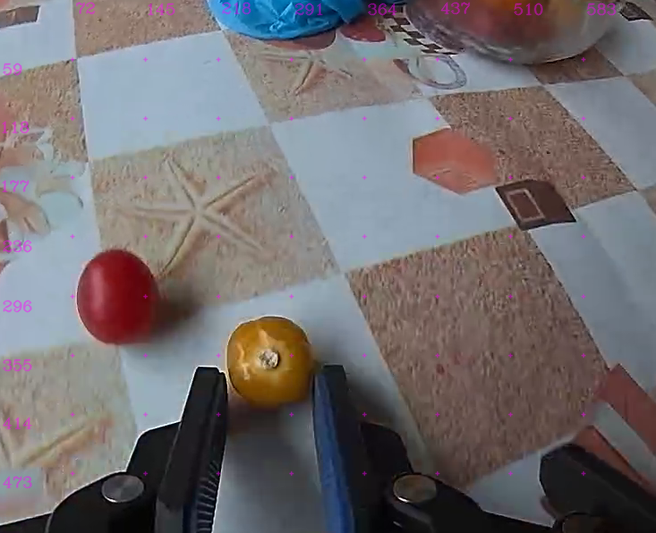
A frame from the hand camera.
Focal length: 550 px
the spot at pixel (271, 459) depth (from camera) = 4.8 inches
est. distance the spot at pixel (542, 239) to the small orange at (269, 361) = 4.0 inches
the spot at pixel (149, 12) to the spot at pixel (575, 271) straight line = 8.2 inches
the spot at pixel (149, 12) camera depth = 8.9 inches
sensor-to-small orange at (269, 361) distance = 4.7 inches
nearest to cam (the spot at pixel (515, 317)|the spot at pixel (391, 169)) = The spot at pixel (515, 317)
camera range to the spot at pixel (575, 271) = 6.5 inches
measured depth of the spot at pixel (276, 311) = 5.7 inches
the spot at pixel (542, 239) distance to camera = 6.7 inches
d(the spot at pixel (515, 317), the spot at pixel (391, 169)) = 2.5 inches
